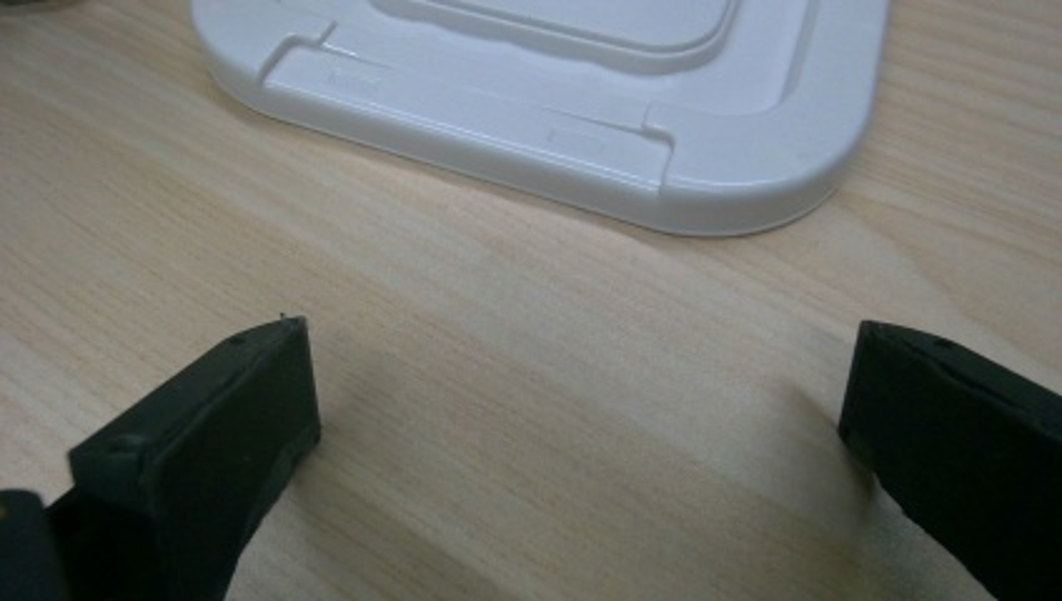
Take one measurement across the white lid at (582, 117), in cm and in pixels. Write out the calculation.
Physical size ≈ 13.2 cm
Edge pixels: (276, 117), (867, 117)
Size in pixels = 867 − 276 = 591 px
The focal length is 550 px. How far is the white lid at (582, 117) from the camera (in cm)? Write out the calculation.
Distance from the camera = focal length × physical size ÷ size in pixels = 550 × 13.2 ÷ 591 = 12.3 cm
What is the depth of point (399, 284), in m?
0.11
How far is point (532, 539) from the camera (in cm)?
8.8
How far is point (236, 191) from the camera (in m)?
0.12
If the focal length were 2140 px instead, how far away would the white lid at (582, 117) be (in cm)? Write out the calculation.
Distance from the camera = focal length × physical size ÷ size in pixels = 2140 × 13.2 ÷ 591 = 47.8 cm
